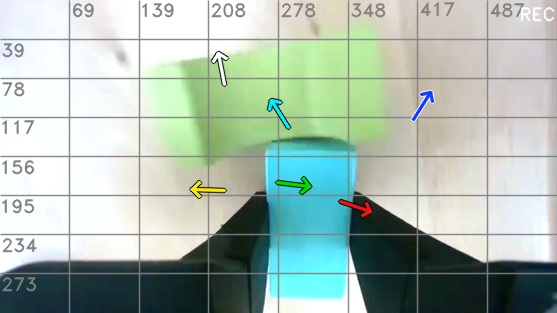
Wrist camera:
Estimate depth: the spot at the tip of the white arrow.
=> Approx. 0.104 m.
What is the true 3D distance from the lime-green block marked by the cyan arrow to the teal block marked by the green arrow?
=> Approx. 0.031 m.
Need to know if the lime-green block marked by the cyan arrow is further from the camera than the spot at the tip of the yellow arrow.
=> Nope.
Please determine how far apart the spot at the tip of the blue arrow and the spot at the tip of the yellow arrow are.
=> Approx. 0.103 m.
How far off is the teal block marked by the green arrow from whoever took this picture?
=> Approx. 0.093 m.
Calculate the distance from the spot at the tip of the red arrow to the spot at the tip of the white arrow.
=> Approx. 0.077 m.
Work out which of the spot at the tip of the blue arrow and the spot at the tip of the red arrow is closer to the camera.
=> The spot at the tip of the red arrow.
